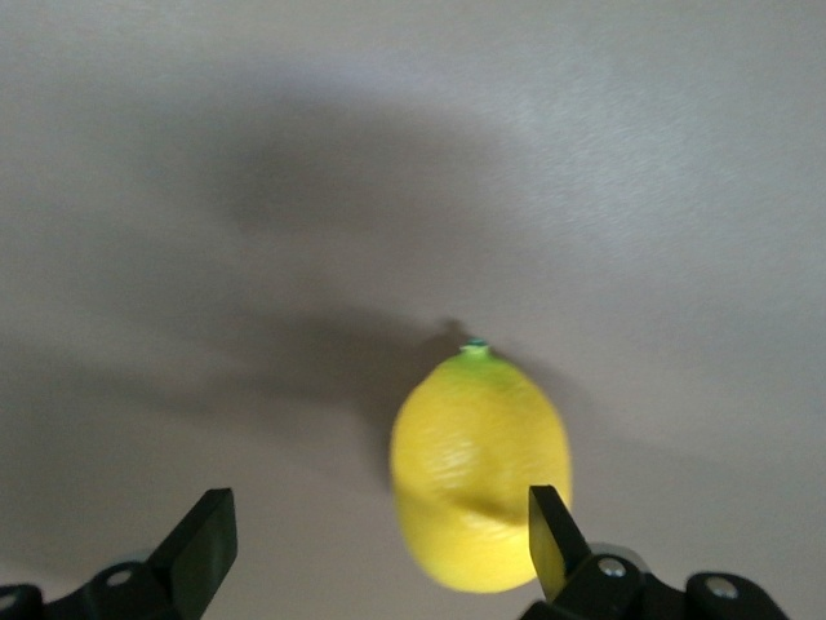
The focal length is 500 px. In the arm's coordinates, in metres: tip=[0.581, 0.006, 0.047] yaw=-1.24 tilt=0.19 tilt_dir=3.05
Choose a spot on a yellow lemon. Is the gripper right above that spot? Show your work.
Yellow lemon: at (480, 435)
Spot straight below the gripper: (397, 422)
Gap right in the picture ~ 0.030 m
Gap up in the picture ~ 0.026 m (measured parallel to the ground, though from here the point appears below the landing spot)
Picture right, in the arm's axes = (cos(yaw), sin(yaw)) = (cos(-1.24), sin(-1.24)) = (0.325, -0.946)
Picture up, in the arm's axes = (-sin(yaw), cos(yaw)) = (0.946, 0.325)
Move = gap right * picture right + gap up * picture up = 0.030 * (0.325, -0.946) + 0.026 * (0.946, 0.325) = (0.034, -0.020) m
Goal = tip + move = (0.581, 0.006) + (0.034, -0.020) = (0.615, -0.014) m
Length of the move = sqrt(0.034**2 + (-0.020)**2) = 0.039 m
Lined up (within 0.02 m)? 0.039 >= 0.02, so no
